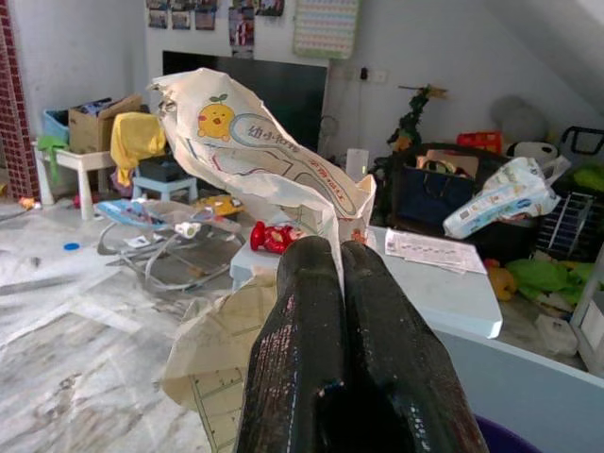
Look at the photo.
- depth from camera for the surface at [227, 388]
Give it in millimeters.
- Approximately 110mm.
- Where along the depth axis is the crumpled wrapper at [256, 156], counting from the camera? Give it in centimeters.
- Close to 13.2cm.
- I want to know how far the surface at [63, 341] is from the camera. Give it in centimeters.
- It's about 135.0cm away.
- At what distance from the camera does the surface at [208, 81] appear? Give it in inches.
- Estimated at 5.7in.
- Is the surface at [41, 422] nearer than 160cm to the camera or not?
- yes
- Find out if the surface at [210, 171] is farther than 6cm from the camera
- yes
